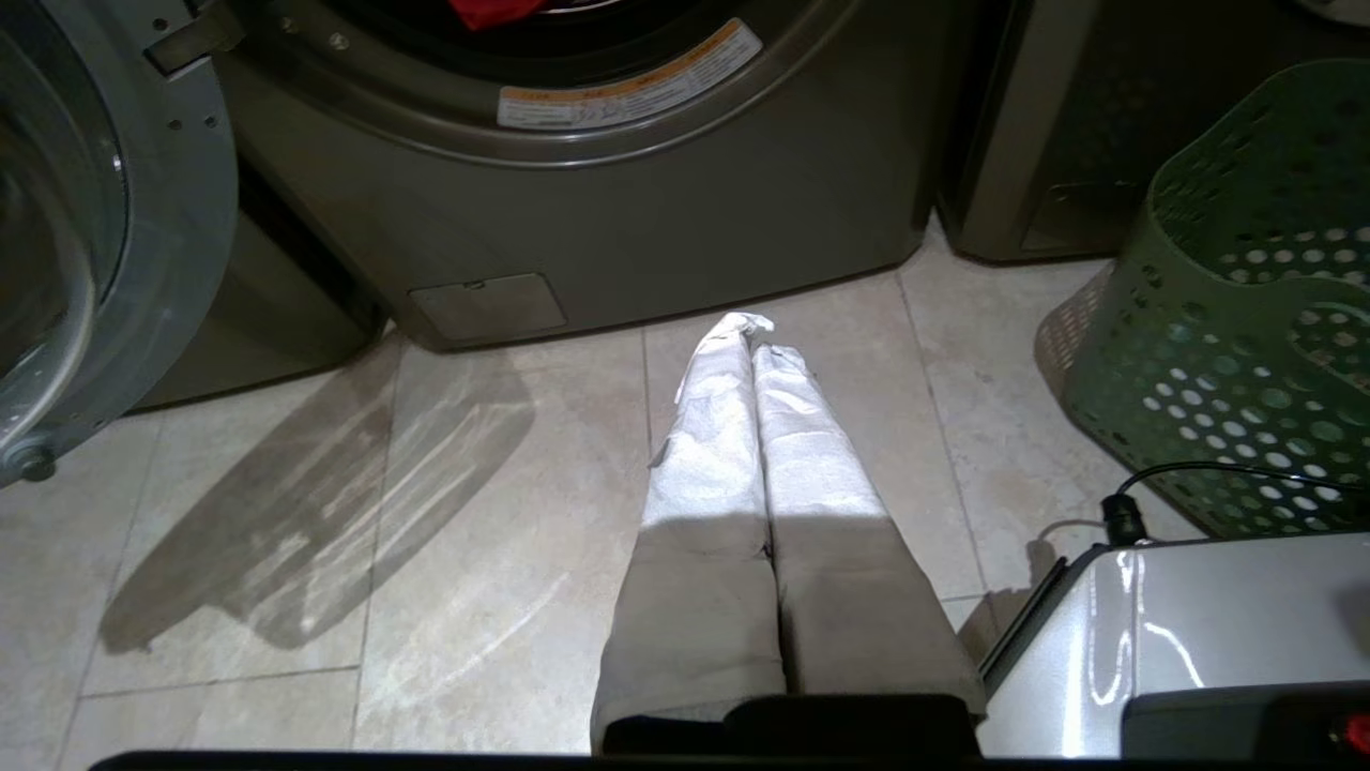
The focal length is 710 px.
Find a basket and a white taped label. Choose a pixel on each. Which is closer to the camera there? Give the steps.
Basket: at (1220, 360), depth: about 51.9 cm
White taped label: at (535, 108), depth: about 61.6 cm
Depths: 51.9 < 61.6
Closer: basket
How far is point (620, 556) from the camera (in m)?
0.75
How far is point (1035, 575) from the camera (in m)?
0.69
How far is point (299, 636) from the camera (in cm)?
76.1
